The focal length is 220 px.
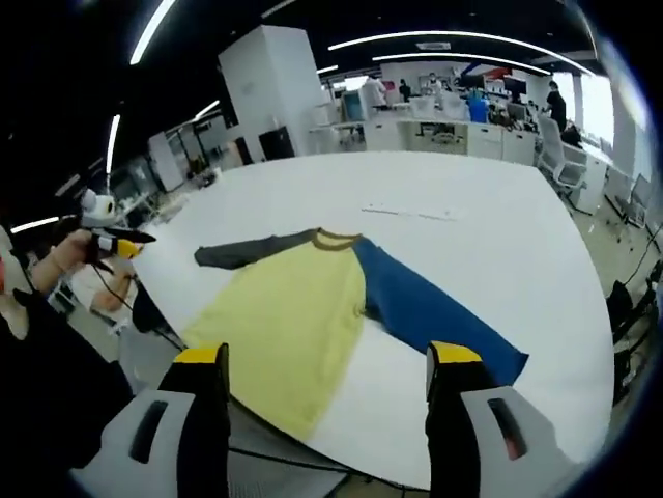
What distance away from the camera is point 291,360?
330 mm

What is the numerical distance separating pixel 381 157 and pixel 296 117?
2240mm

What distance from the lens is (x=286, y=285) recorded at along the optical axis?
1.549ft

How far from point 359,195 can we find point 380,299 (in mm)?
440

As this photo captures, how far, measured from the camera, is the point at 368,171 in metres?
0.88

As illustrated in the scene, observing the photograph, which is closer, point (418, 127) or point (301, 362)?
point (301, 362)

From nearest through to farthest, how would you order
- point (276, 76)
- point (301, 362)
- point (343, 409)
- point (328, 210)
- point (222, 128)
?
point (343, 409) → point (301, 362) → point (328, 210) → point (276, 76) → point (222, 128)

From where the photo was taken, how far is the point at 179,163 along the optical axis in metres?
4.92

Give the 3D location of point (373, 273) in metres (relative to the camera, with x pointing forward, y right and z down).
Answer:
(0.435, 0.092, 0.046)

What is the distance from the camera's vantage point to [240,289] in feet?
1.63

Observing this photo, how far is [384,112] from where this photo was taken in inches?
98.98

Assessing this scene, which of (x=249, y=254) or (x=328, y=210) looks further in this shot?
(x=328, y=210)

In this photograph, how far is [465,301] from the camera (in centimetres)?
32.7

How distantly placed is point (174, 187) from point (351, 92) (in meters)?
5.46

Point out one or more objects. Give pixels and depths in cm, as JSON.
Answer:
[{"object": "white table", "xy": [487, 224], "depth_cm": 45.9}, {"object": "white cabinet", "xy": [259, 87], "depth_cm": 234.9}]

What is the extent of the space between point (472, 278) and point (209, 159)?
22.092 ft

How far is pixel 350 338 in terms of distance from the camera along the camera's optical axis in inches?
13.26

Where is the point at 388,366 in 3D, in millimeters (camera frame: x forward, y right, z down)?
(285, 91, 173)
